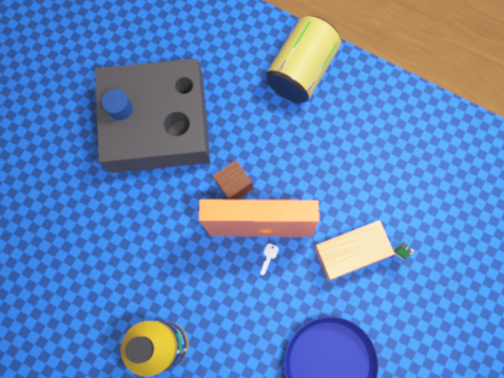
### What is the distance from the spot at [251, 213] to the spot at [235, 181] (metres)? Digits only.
0.103

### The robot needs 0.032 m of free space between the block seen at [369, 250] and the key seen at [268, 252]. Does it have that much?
Yes.

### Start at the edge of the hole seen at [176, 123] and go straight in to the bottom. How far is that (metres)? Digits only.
0.036

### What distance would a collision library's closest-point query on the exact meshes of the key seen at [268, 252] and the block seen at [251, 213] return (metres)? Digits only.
0.011

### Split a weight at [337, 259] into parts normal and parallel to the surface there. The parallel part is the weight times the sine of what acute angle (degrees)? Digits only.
0

